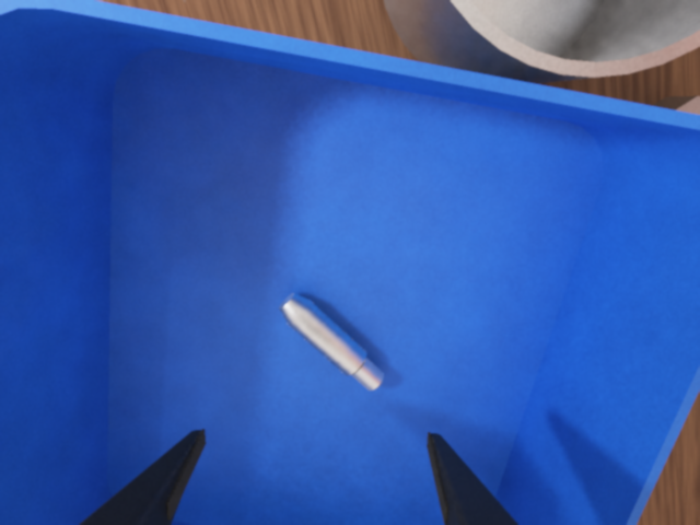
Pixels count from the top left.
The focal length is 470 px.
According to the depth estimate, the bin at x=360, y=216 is 7 inches from the camera.
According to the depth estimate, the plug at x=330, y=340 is 7 inches from the camera.
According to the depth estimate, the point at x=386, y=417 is 9 inches from the camera.
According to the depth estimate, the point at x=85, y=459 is 8 inches from the camera.
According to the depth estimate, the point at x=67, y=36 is 5 inches from the camera.
